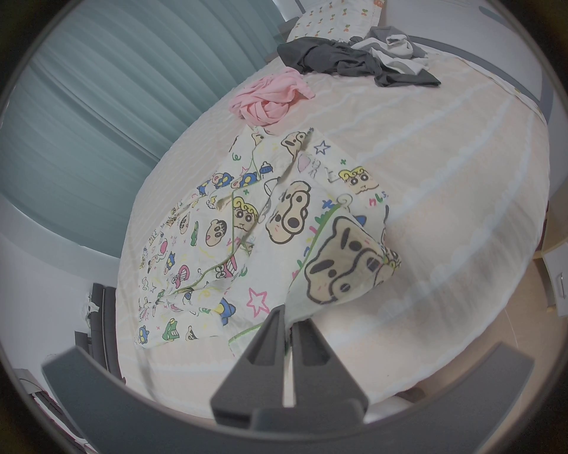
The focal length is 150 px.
How far is it from point (x=269, y=152) over to point (x=168, y=292)? I need it in cm.
about 31.4 cm

How far is it from point (x=368, y=141) over to point (x=224, y=361)? I need it in cm.
about 35.1 cm

How far is it from point (x=164, y=147) over to point (x=294, y=86)? I need it in cm.
about 140.3 cm

Estimate the camera's range to point (x=269, y=152). I need it in cm.
about 20.8 cm

